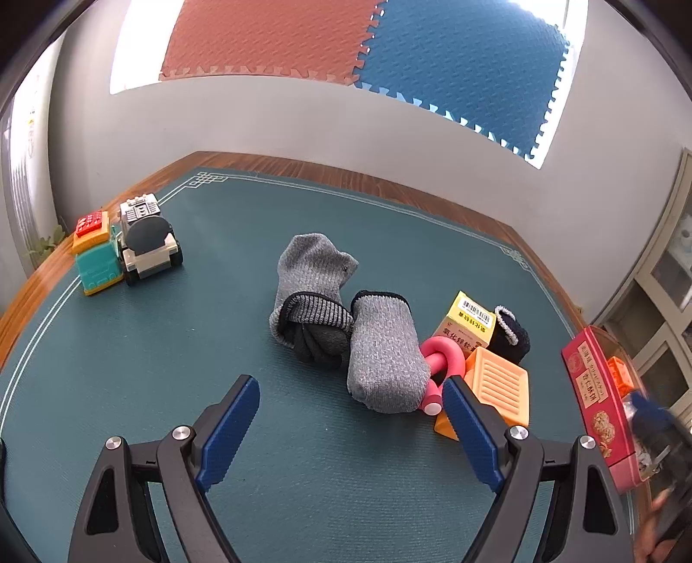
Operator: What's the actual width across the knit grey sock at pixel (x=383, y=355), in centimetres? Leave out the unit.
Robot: 4.7
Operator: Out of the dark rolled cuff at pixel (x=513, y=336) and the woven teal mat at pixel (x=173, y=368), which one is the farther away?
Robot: dark rolled cuff
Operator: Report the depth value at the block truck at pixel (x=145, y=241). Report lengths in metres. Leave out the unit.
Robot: 0.183
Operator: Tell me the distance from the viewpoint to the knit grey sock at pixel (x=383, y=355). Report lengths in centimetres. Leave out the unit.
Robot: 16.0
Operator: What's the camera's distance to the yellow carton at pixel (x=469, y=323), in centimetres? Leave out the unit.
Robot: 20.5
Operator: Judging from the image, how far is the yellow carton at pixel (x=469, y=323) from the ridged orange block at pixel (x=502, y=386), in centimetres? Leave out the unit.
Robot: 6.1
